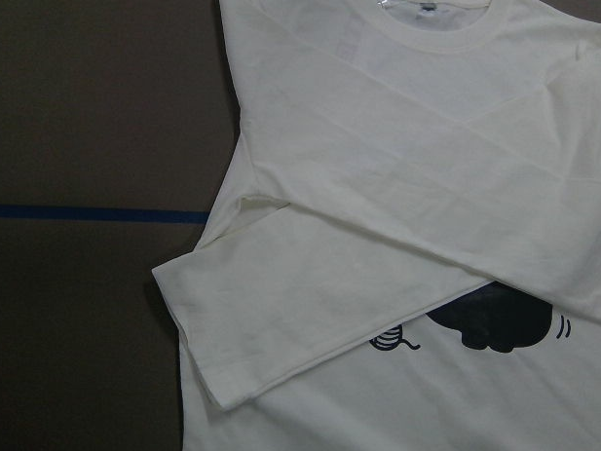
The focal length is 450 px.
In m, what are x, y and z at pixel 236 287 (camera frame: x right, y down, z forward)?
(-0.049, 0.048, 0.347)

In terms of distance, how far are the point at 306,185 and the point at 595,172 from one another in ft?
0.980

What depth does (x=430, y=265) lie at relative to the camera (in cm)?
38.5

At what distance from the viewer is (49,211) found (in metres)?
0.337

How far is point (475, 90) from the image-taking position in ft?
1.500

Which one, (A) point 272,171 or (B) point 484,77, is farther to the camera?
(B) point 484,77

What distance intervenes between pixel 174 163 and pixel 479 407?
1.030 ft

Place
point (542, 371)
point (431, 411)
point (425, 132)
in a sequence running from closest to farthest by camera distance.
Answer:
1. point (431, 411)
2. point (542, 371)
3. point (425, 132)

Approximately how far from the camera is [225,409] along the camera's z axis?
1.020ft

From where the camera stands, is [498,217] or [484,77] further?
[484,77]

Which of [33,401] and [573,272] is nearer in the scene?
[33,401]

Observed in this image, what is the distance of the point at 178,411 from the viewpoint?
0.317 meters

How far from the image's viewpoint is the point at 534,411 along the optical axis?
36.9cm

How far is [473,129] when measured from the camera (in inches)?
17.32

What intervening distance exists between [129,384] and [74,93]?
0.233 m

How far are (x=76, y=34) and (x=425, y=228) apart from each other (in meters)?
0.341

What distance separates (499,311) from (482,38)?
28.7cm

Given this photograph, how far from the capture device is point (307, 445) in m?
0.326

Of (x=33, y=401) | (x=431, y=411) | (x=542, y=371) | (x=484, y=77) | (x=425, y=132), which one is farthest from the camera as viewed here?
(x=484, y=77)

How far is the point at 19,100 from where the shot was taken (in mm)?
356

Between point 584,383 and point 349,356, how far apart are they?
0.212 metres

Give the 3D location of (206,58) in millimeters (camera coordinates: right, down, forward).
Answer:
(-84, -148, 403)

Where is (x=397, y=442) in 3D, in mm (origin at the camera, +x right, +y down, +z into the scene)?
(73, 163, 338)
